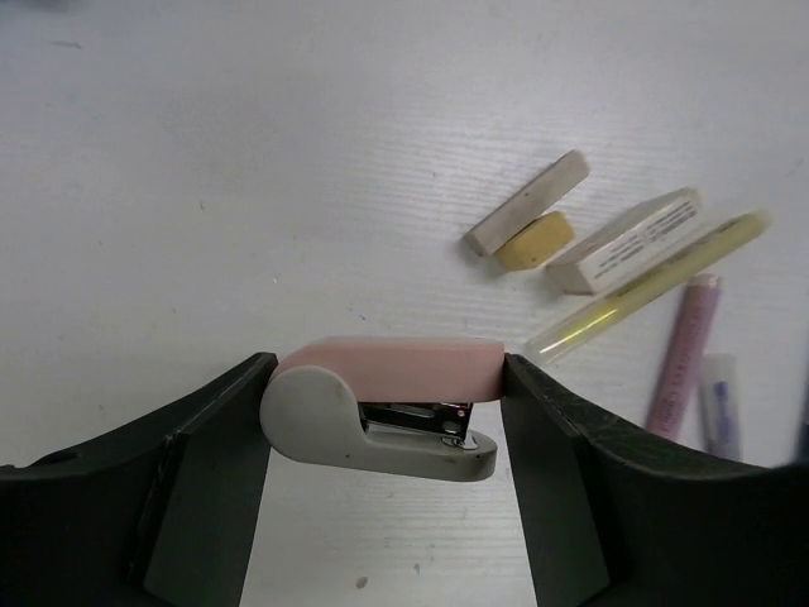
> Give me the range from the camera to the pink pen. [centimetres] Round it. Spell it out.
Twenty-one centimetres
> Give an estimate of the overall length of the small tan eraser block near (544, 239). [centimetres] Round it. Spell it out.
Three centimetres
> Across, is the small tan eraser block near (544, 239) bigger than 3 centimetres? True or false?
False
